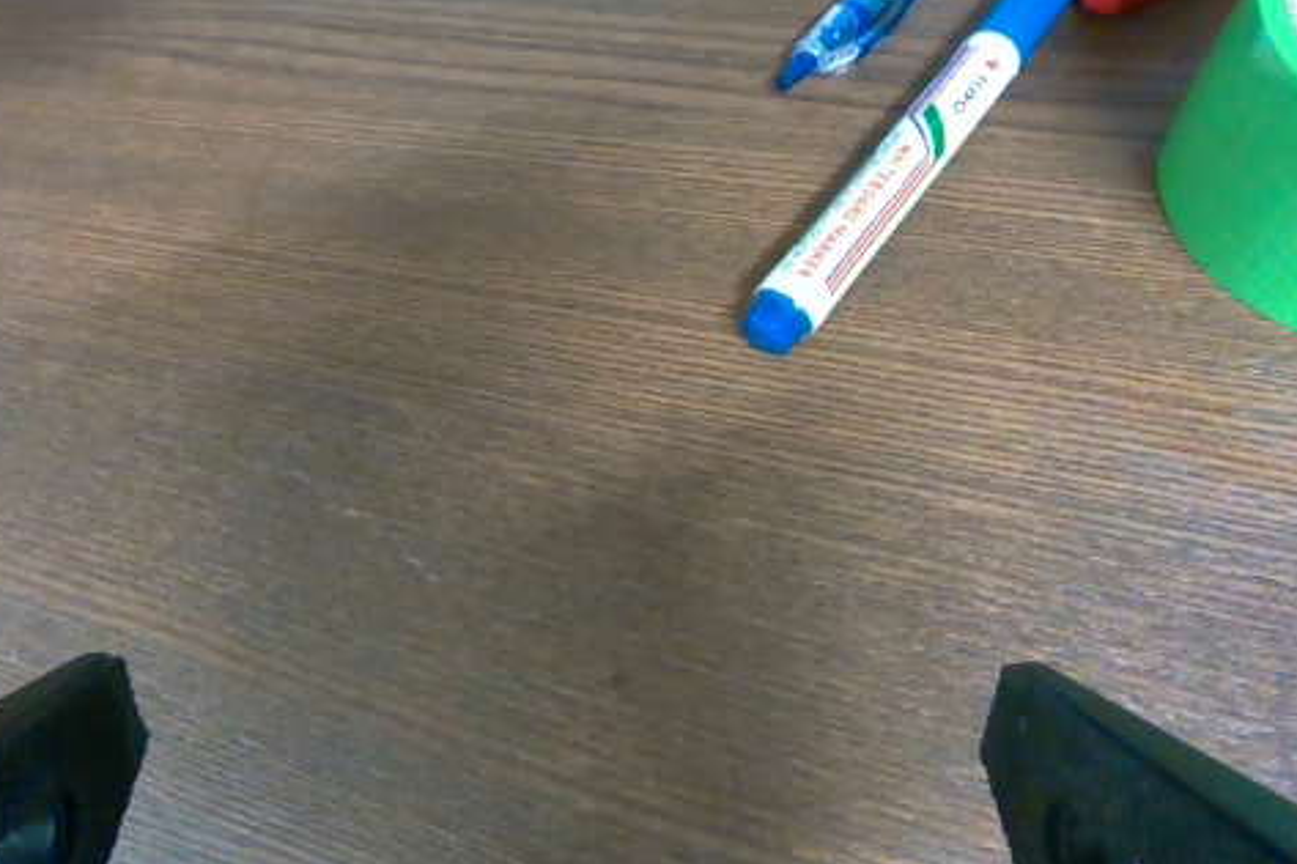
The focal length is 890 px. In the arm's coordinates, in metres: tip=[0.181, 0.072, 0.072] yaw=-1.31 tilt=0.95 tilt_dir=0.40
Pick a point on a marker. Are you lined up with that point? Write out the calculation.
Marker: pixel (802, 292)
Spot straight below the gripper: (650, 775)
Gap right in the image ≈ 0.039 m
Gap up in the image ≈ 0.095 m
Image right, in the arm's axes = (cos(yaw), sin(yaw)) = (cos(-1.31), sin(-1.31)) = (0.258, -0.966)
Image up, in the arm's axes = (-sin(yaw), cos(yaw)) = (0.966, 0.258)
Move = gap right × image right + gap up × image up = 0.039 × (0.258, -0.966) + 0.095 × (0.966, 0.258) = (0.102, -0.013) m
Goal = tip + move = (0.181, 0.072) + (0.102, -0.013) = (0.283, 0.059) m
Distance to move = √(0.102² + (-0.013)²) = 0.103 m
Lined up (within 0.02 m)? 0.103 ≥ 0.02, so no
